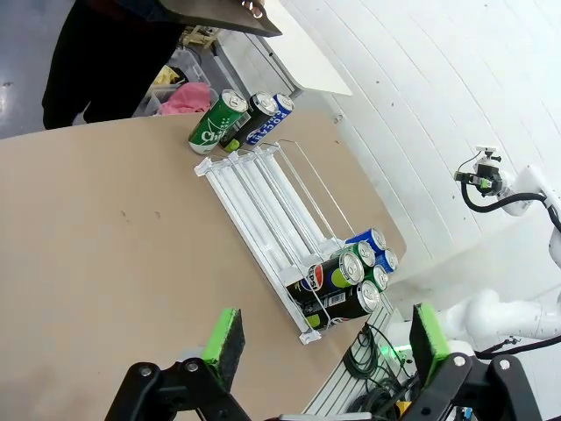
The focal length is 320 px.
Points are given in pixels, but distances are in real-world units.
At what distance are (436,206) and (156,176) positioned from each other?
1.648 meters

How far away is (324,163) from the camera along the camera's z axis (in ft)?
2.968

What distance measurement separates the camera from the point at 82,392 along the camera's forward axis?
0.277 meters

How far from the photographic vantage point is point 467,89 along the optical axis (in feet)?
4.552

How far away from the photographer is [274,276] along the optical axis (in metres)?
0.562

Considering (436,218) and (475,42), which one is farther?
(436,218)

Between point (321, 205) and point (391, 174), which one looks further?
point (391, 174)

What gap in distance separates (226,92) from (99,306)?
1.246 ft

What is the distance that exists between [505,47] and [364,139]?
1.014 m

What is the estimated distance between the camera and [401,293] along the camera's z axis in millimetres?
2025

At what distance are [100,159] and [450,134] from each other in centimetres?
166.3

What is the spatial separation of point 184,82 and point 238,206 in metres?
1.467

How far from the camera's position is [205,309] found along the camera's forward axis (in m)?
0.448

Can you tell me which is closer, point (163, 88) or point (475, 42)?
point (475, 42)

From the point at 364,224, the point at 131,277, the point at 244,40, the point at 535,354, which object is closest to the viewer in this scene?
the point at 131,277

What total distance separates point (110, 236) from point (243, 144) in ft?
1.212

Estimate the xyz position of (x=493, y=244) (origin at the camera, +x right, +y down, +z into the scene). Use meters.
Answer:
(1.246, 0.172, 1.559)

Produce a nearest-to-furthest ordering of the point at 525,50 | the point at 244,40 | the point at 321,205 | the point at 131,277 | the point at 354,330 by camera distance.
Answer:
the point at 131,277
the point at 354,330
the point at 321,205
the point at 525,50
the point at 244,40

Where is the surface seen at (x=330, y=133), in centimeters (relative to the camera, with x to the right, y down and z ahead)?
(17.0, -27.2, 103.6)

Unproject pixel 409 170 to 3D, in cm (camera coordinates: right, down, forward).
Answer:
(75.1, -25.6, 173.0)

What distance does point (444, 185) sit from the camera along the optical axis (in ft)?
5.371

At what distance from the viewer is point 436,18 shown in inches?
52.56

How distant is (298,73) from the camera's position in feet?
3.733
